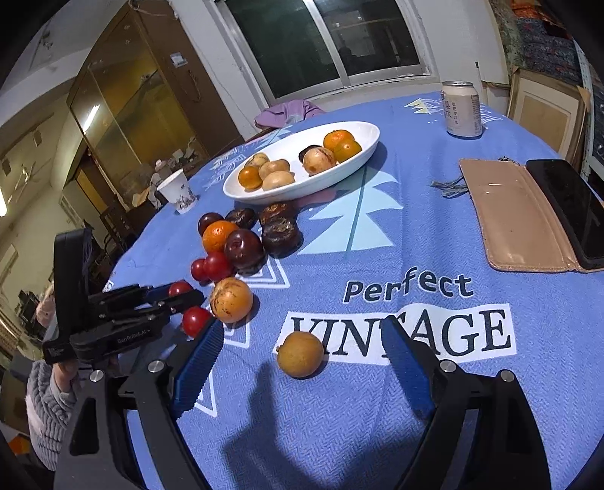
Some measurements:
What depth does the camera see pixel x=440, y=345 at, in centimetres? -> 10.8 cm
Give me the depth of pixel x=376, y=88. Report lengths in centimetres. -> 107.8 cm
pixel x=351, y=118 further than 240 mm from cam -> yep
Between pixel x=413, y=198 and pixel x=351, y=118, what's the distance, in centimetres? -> 39.6 cm
